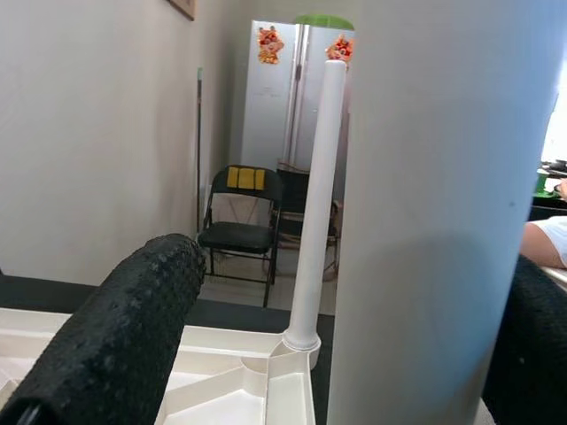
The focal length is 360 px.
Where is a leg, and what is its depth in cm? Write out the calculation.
Location: (433, 221)
Edges: (345, 205), (526, 218)
Size in pixels = √((526 − 345)² + (218 − 205)²) = 181 px
True size ≈ 3.2 cm
Distance = focal length × true size ÷ size in pixels = 360 × 3.2 ÷ 181 = 6.4 cm
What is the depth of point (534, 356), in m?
0.064
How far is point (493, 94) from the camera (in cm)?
5.5
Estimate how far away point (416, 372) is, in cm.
6.7
